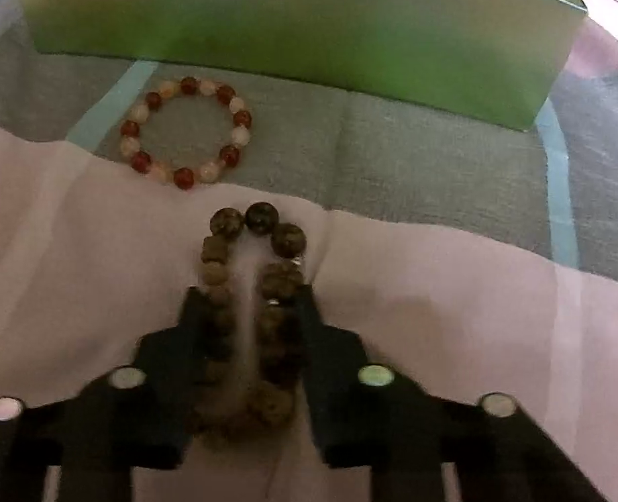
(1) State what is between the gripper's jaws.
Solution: a brown beaded bracelet
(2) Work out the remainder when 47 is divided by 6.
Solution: The remainder is 5.
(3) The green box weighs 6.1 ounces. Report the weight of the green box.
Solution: The green box weighs 6.1 ounces.
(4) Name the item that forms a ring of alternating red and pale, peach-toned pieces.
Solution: a beaded bracelet
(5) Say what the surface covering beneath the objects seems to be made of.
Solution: fabric
(6) If I drew a straight line from the green box at column 292, row 27 to the spot at column 141, row 127, how long would it be (inches)?
Solution: Roughly 3.0 inches.
(7) How far is the green box at column 292, row 27 from where the picture was taken (inches)?
Solution: About 5.9 inches from the camera.
